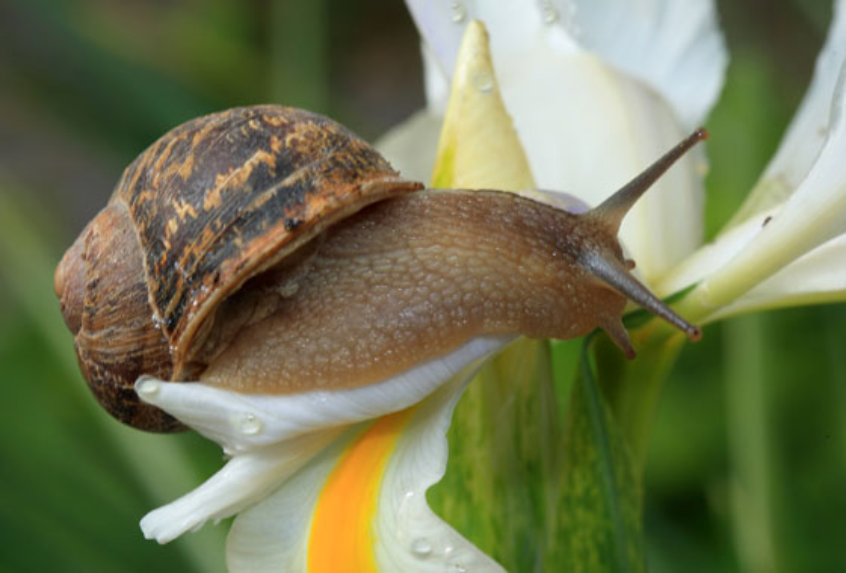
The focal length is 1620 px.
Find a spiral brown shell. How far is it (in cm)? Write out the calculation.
Location: (204, 236)
Edges: (77, 351), (331, 121)
Apparent size = √((331 - 77)² + (351 - 121)²) = 343 px
Actual size ≈ 3.0 cm
Depth = focal length · actual size / apparent size = 1620 · 3.0 / 343 = 14.2 cm
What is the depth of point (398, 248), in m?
0.144
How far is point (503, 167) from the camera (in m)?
0.149
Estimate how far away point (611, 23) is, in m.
0.176
